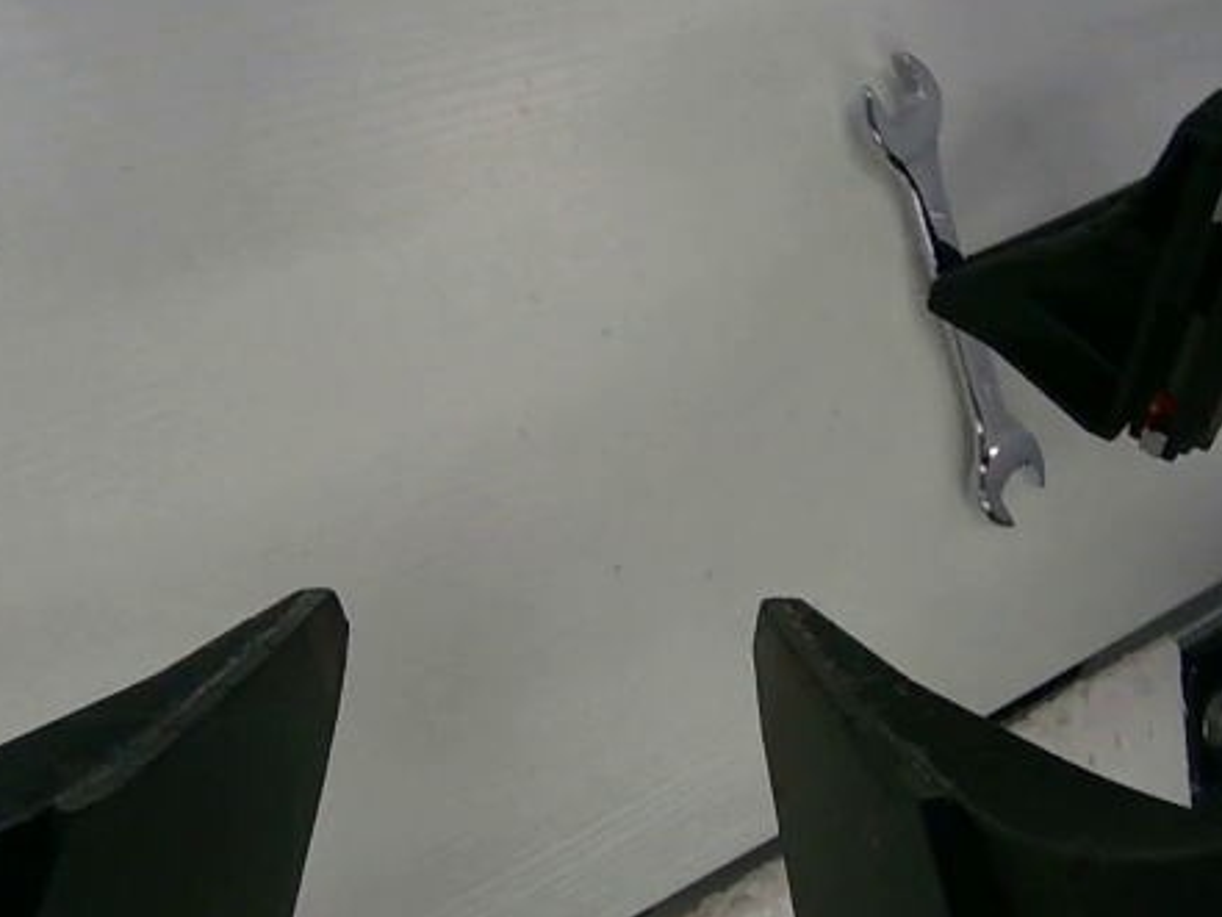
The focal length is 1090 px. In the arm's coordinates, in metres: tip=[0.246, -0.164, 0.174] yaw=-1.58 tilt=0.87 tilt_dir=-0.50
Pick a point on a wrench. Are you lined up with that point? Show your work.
Wrench: at (907, 128)
Where the gripper would land, going straight down: (281, 485)
Gap right in the image ≈ 0.207 m
Gap up in the image ≈ 0.108 m
Image right, in the arm's axes = (cos(yaw), sin(yaw)) = (cos(-1.58), sin(-1.58)) = (-0.009, -1.000)
Image up, in the arm's axes = (-sin(yaw), cos(yaw)) = (1.000, -0.009)
Move = gap right × image right + gap up × image up = 0.207 × (-0.009, -1.000) + 0.108 × (1.000, -0.009) = (0.106, -0.208) m
Goal = tip + move = (0.246, -0.164) + (0.106, -0.208) = (0.352, -0.372) m
Length of the move = √(0.106² + (-0.208)²) = 0.233 m
Lined up (within 0.02 m)? 0.233 ≥ 0.02, so no
